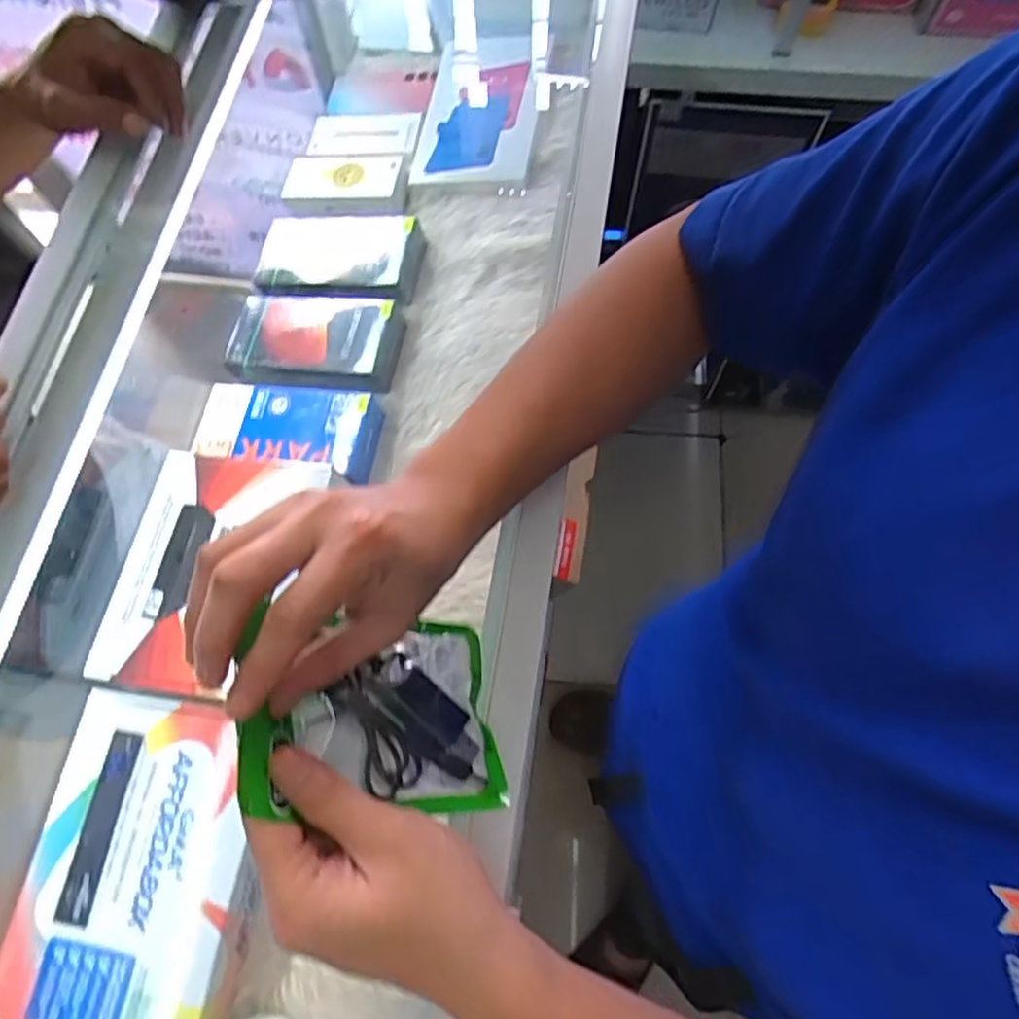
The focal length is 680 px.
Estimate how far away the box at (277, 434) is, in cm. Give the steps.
Edge pixels: (204, 410), (379, 441)
Real size ≈ 18.4 cm
Apparent size = √((379 - 204)² + (441 - 410)²) = 178 px
Distance from the camera = focal length · real size / apparent size = 680 · 18.4 / 178 = 70.3 cm
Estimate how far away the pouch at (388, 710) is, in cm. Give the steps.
Edge pixels: (235, 742), (495, 742)
Real size ≈ 12.5 cm
Apparent size = 495 - 235 = 260 px
Distance from the camera = focal length · real size / apparent size = 680 · 12.5 / 260 = 32.7 cm
